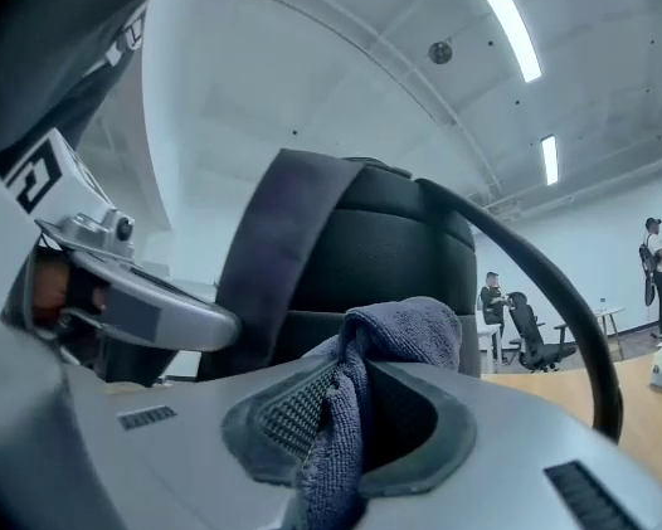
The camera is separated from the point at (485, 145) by 2219 millimeters.
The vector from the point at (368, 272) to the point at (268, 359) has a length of 96 millimeters.
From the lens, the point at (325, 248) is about 149 millimeters away.
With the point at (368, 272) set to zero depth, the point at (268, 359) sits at -26 millimeters.
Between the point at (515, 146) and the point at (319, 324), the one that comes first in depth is the point at (319, 324).
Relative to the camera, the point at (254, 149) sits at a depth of 2583 millimeters.
